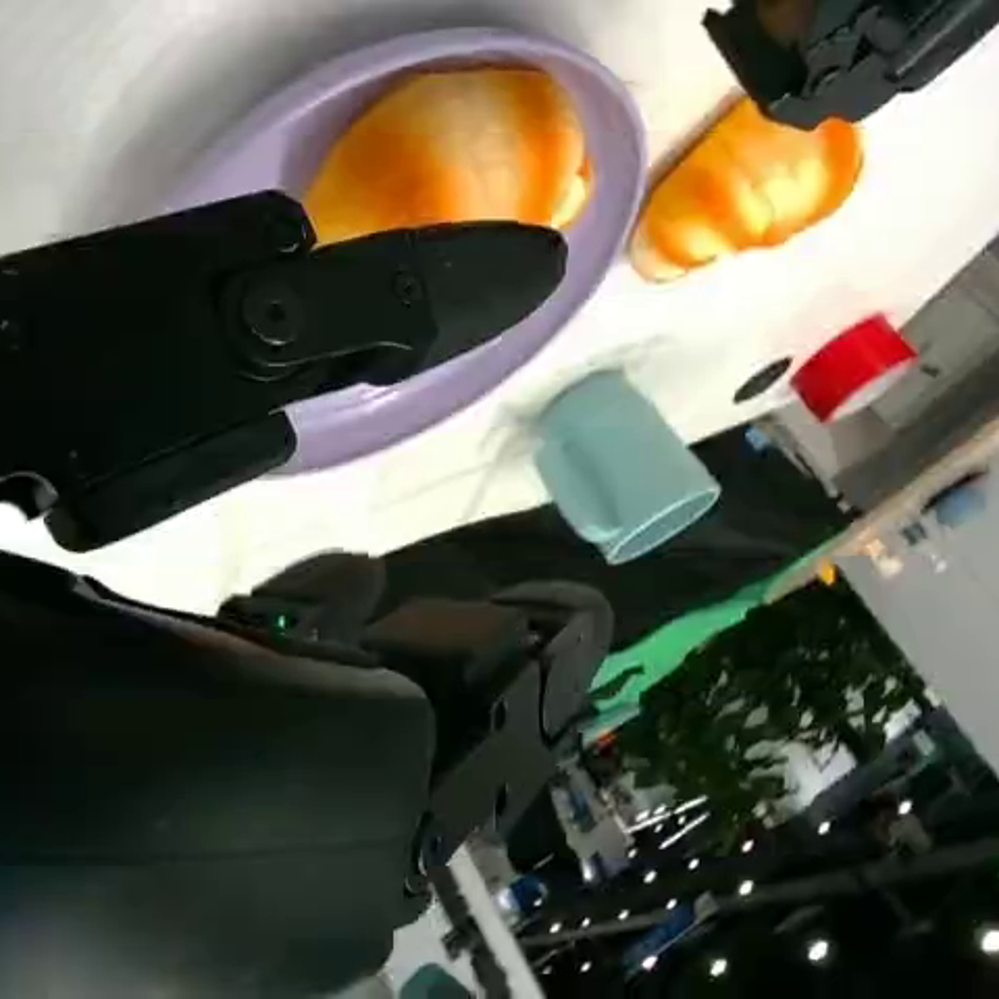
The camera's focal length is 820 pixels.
How long does the light blue mug at (625, 479) measure from end to end?
[A] 0.203 m
[B] 0.117 m

B

Looking at the light blue mug at (625, 479), how wide is it?
[A] 0.160 m
[B] 0.082 m

B

What's the depth of the purple plate at (277, 146) in this frame?
[A] 0.101 m
[B] 0.211 m

B

Seen from the camera, which is farther off, the light blue mug at (625, 479) or the golden-orange bread roll at (458, 144)?
[A] the light blue mug
[B] the golden-orange bread roll

A

